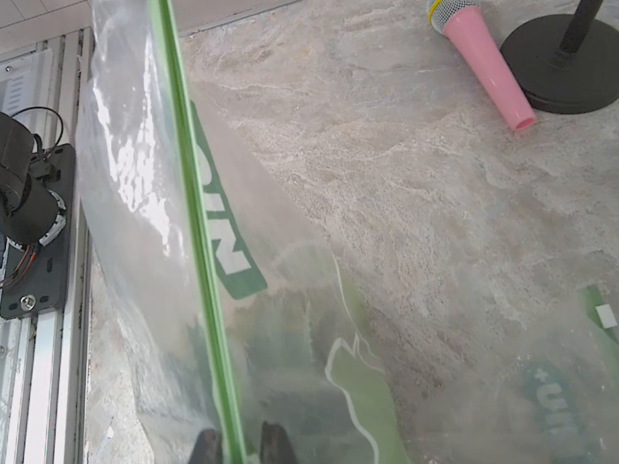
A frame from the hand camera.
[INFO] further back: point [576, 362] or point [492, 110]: point [492, 110]
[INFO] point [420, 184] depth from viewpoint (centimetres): 45.8
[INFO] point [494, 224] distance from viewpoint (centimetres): 43.4
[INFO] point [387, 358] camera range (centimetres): 39.6
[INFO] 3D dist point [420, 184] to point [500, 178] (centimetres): 7.0
